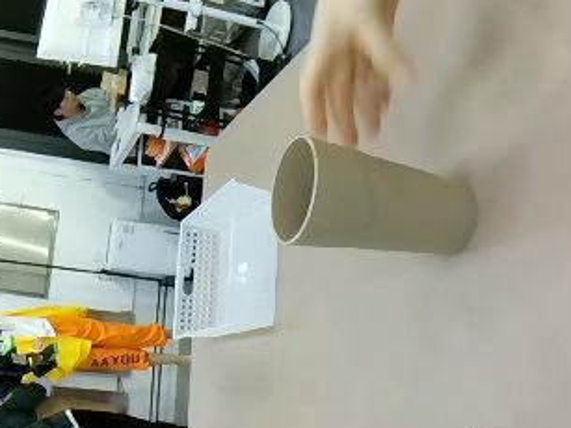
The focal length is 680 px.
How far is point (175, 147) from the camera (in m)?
3.68
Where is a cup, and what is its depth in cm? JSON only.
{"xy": [341, 196], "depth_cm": 49.0}
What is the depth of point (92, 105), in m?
4.11
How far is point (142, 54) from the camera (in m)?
3.19
